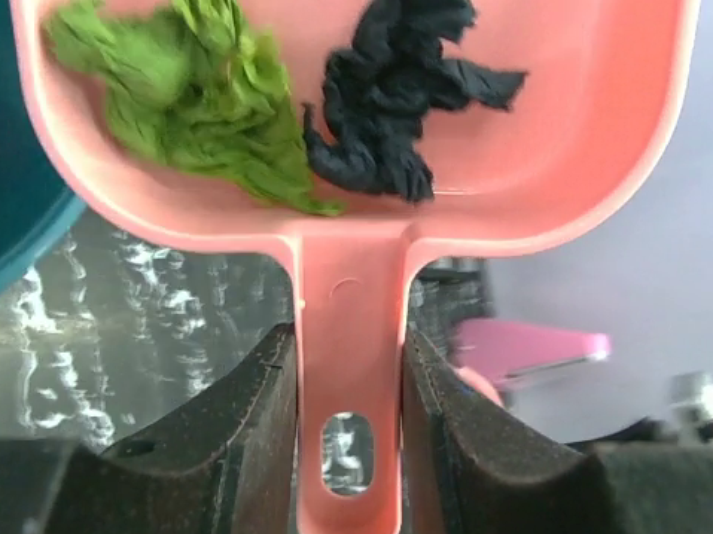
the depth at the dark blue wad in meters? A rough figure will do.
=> 0.14m.
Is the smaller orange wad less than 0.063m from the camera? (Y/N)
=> Not in the image.
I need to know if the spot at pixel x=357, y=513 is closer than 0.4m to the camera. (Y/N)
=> Y.
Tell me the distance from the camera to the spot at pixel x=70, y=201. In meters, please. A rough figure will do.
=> 0.21m.
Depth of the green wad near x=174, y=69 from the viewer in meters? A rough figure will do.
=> 0.14m.
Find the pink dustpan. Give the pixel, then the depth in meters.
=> x=368, y=225, 0.13m
